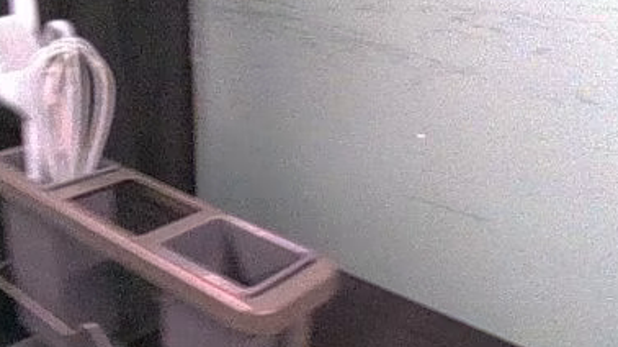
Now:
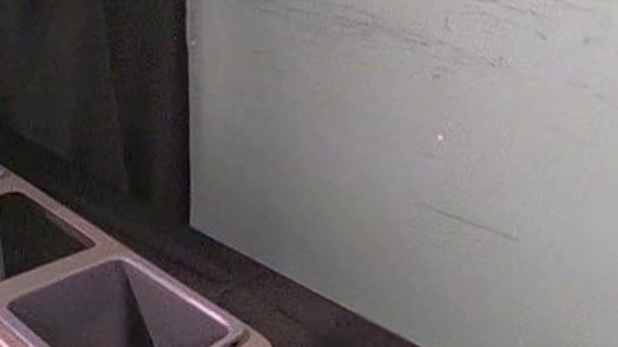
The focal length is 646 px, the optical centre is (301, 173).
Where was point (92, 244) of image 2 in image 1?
[200, 209]
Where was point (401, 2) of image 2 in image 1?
[384, 22]
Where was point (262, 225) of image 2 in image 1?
[264, 221]
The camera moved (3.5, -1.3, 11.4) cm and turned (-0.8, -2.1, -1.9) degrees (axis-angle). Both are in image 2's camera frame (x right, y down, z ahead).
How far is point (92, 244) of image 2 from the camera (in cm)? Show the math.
In image 1: (200, 209)
Lens distortion: small
Corrected for the turn = (200, 209) rotated by (0.8, 2.1, 1.9) degrees = (223, 197)
Disparity in x = 223 - 92 = 131 px
Pixels from centre = 223 - 301 = -78 px
Depth = (focal length * move right - pixels from centre * move ahead) / disparity = (646 * 3.5 - (-78) * 11.4) / 131 = (2261 - (-889.2)) / 131 = 3150.2 / 131 = 24.0 cm
